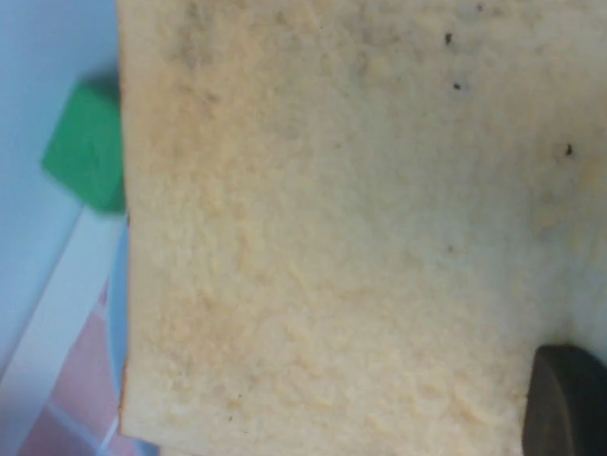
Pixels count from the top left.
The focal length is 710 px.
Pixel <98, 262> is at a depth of 295 millimeters.
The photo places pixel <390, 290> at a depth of 123 millimeters.
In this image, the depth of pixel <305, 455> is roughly 130 millimeters.
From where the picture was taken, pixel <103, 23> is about 268 millimeters away.
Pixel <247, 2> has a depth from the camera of 125 millimeters.
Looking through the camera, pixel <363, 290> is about 124 millimeters away.
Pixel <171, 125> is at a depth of 132 millimeters.
